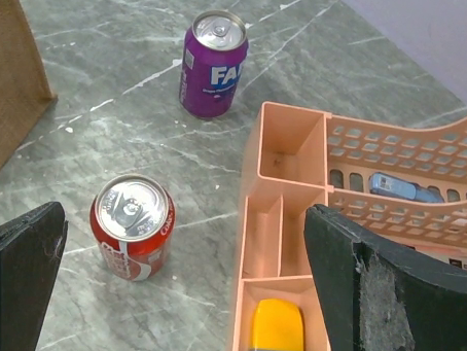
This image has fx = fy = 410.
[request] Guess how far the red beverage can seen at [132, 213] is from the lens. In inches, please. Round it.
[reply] About 12 in.
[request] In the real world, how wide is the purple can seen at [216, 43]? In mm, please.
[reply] About 59 mm.
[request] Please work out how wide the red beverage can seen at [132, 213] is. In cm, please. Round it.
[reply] About 6 cm.
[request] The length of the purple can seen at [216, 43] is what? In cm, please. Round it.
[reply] About 12 cm.
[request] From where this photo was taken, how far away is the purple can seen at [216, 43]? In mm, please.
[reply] About 388 mm.
